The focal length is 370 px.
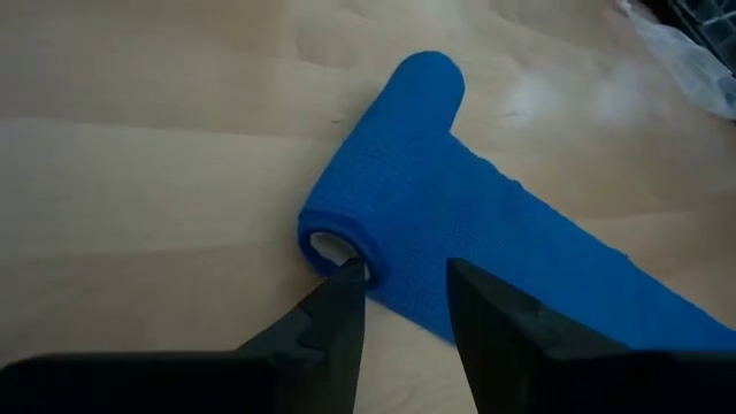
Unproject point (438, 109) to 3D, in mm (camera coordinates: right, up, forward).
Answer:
(29, 43, 159)

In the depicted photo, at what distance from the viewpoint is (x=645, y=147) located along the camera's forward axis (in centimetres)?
35.7

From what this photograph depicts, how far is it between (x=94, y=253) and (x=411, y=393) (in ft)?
0.36

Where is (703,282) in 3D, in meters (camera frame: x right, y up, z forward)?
(0.265, -0.058, 0.294)

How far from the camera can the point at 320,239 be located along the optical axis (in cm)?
13.2

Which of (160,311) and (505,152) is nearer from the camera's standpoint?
(160,311)

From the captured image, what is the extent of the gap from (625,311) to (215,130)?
0.23 metres

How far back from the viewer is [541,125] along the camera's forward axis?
271 millimetres

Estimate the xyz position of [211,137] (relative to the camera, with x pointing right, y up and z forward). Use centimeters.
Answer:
(-5.9, 2.7, 13.7)

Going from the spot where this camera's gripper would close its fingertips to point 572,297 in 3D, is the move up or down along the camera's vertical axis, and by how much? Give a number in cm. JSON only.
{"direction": "down", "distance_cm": 2.7}

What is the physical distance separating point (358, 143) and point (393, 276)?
0.05 metres

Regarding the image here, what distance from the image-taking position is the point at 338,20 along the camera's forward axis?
204mm

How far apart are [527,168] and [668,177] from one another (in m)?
0.22

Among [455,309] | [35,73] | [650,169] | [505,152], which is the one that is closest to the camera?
[455,309]

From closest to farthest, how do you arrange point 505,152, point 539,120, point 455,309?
1. point 455,309
2. point 505,152
3. point 539,120

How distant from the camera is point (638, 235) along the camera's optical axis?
0.898 feet

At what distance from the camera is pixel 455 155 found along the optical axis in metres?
0.19

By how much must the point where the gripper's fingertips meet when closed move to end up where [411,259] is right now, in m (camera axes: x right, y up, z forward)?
(0.006, -0.001, 0.043)

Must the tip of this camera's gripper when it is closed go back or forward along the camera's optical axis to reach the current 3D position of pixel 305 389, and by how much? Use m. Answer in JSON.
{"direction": "back", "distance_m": 0.062}

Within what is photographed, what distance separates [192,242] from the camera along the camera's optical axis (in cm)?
11.8

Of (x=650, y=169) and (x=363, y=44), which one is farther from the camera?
(x=650, y=169)

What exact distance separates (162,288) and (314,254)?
0.155 ft

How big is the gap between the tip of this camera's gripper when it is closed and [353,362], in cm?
3.0

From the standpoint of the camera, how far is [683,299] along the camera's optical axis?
0.812 ft

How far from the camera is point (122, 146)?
0.12 meters

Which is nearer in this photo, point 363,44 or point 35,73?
point 35,73

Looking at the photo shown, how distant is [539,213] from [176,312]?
0.596ft
